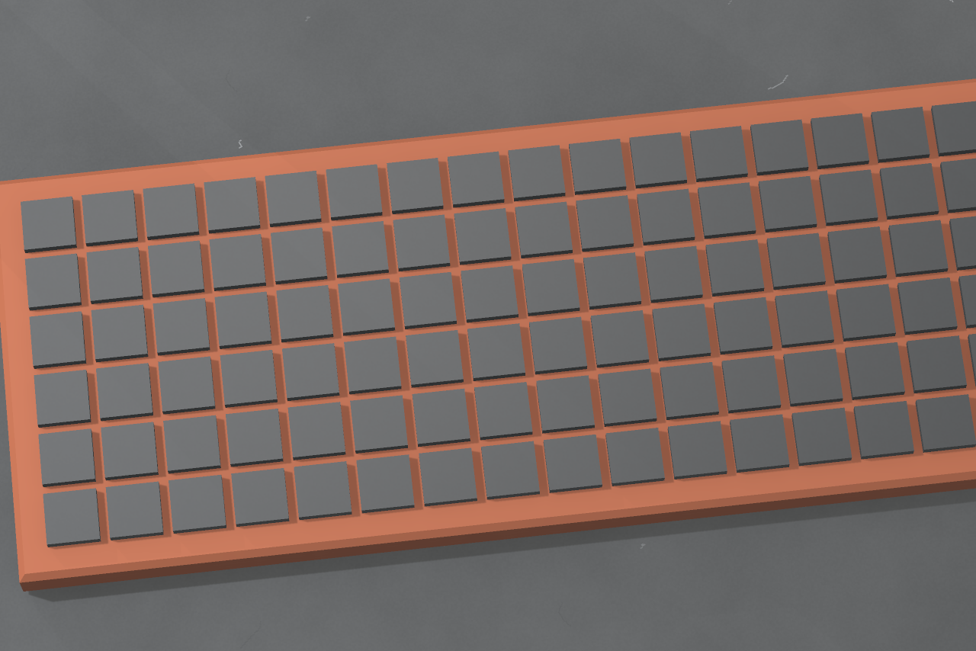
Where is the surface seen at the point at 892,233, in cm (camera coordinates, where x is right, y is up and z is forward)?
(12.5, 2.8, 119.8)

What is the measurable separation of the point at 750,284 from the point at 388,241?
0.369 ft

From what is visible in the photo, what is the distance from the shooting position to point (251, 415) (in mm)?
1180

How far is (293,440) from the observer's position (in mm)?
1177

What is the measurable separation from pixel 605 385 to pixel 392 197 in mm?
90

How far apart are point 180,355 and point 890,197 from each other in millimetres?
224

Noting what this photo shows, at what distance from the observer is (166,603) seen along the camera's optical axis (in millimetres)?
1178

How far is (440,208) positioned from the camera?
3.951 ft

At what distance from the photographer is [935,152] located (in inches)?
47.66

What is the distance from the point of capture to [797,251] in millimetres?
1197

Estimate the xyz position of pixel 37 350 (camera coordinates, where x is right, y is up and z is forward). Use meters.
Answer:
(-0.138, -0.008, 1.187)

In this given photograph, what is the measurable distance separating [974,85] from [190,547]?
28.5cm

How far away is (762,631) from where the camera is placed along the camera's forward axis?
1.175m

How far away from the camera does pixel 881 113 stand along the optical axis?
1.212m

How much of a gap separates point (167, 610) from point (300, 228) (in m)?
0.125

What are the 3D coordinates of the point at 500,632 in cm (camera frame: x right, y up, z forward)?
(0.4, -9.3, 117.5)

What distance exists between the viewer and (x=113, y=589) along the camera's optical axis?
1180 millimetres

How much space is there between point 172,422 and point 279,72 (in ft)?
0.416
